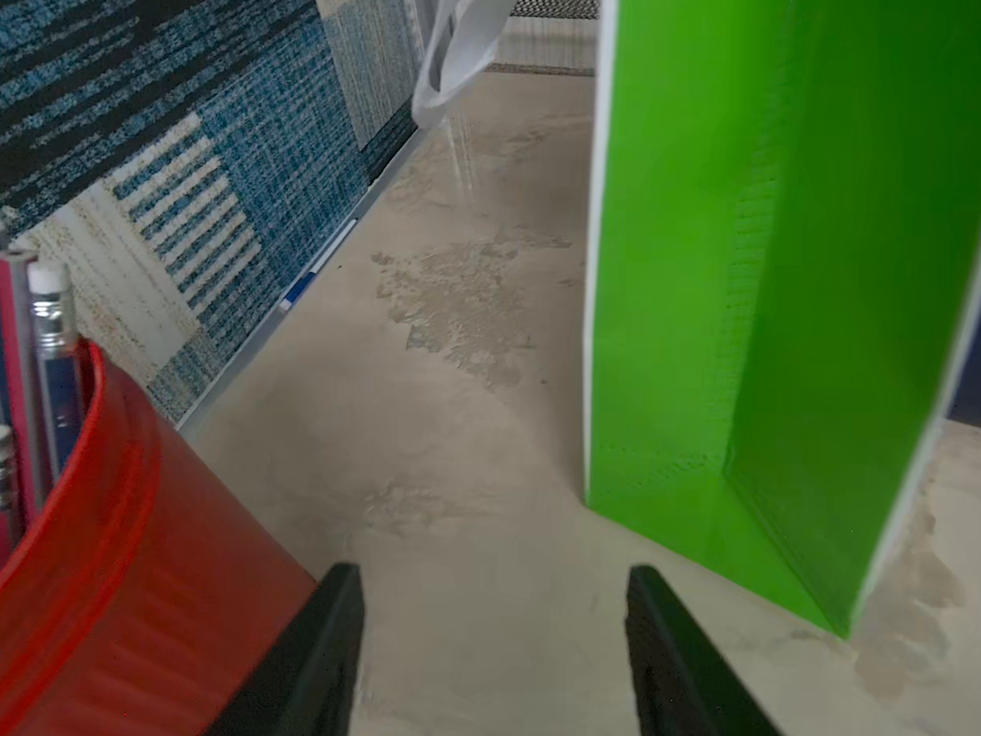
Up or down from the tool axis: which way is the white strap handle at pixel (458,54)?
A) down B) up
B
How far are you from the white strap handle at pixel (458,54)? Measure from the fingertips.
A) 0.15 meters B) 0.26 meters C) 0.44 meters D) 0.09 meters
A
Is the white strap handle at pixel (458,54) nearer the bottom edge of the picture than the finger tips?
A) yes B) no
B
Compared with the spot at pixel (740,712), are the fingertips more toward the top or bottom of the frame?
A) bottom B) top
B
